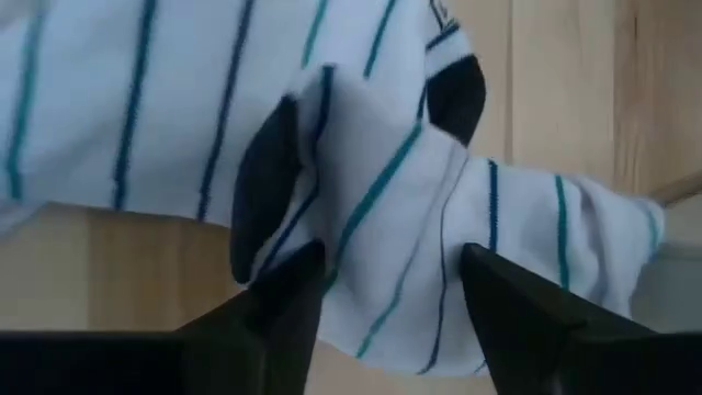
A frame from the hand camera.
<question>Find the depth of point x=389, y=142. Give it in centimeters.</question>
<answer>8.4 cm</answer>
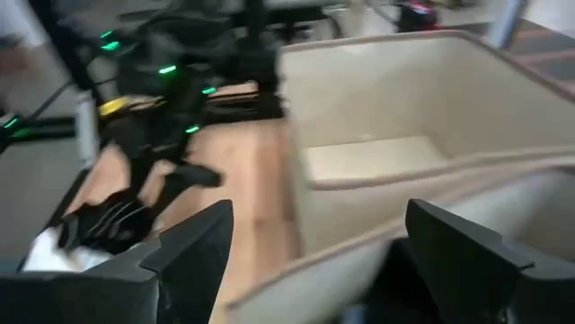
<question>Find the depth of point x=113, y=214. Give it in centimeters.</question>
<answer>43.0 cm</answer>
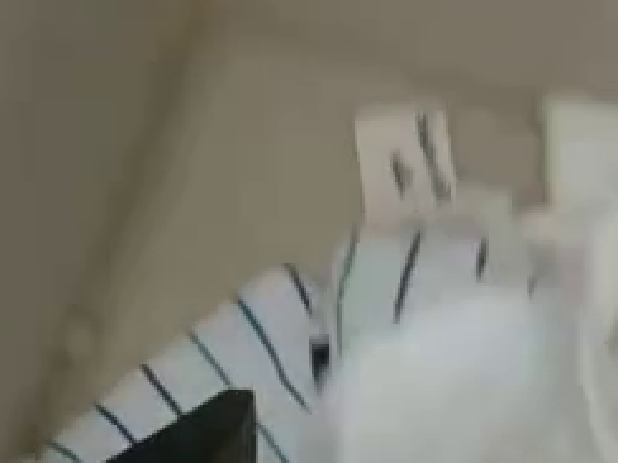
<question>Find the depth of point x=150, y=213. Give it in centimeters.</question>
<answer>31.6 cm</answer>
